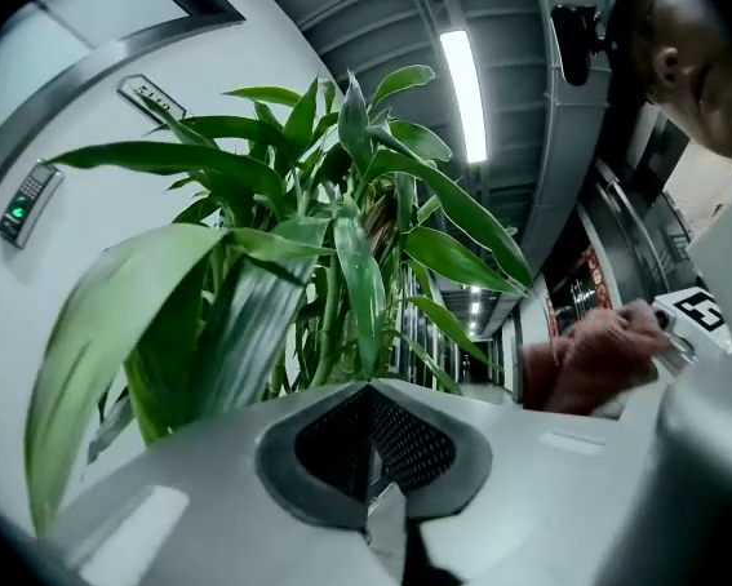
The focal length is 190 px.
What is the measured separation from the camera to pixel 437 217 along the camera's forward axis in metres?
2.28

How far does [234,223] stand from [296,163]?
0.433 ft

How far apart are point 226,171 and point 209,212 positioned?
0.26 m

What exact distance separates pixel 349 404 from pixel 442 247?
0.23 metres

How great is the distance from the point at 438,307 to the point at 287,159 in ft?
1.05

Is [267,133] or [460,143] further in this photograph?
[460,143]

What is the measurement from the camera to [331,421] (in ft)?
0.25

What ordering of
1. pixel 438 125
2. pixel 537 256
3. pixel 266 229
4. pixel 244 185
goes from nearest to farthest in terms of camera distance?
1. pixel 244 185
2. pixel 266 229
3. pixel 438 125
4. pixel 537 256

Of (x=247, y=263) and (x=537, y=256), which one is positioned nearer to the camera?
(x=247, y=263)

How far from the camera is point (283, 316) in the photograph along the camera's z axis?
88mm

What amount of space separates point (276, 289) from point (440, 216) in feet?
8.11

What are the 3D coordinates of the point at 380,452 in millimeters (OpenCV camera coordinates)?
(7, 86, 89)

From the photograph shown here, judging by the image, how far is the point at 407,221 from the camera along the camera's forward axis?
0.679 ft

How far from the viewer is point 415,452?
70 millimetres

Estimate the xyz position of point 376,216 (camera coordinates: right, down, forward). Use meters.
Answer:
(0.011, -0.081, 0.195)

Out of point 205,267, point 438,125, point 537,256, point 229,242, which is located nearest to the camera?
point 205,267

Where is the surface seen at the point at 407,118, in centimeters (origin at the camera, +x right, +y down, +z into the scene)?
(37.5, -159.5, 138.0)

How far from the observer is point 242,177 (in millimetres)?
158

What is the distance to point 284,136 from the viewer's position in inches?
8.51

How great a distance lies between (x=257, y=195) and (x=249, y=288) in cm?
20.0

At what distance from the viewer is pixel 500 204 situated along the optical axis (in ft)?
7.01

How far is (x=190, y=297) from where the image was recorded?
2.41 inches

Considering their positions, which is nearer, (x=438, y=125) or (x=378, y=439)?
(x=378, y=439)
